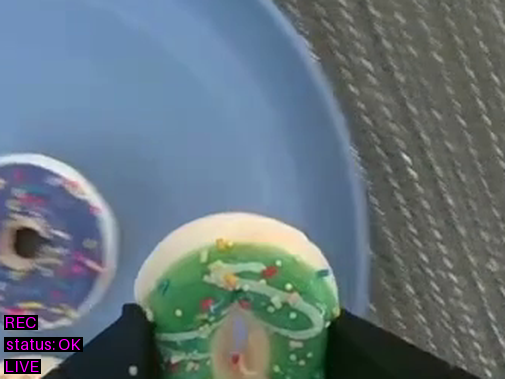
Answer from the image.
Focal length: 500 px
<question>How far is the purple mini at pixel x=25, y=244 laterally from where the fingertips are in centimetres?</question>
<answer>left by 5.3</answer>
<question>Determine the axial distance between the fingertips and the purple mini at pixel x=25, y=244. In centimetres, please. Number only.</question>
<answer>2.3</answer>
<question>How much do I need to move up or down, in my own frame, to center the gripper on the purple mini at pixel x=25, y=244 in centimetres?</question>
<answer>up by 1.1</answer>
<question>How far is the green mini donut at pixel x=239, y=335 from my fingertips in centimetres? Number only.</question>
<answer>1.5</answer>
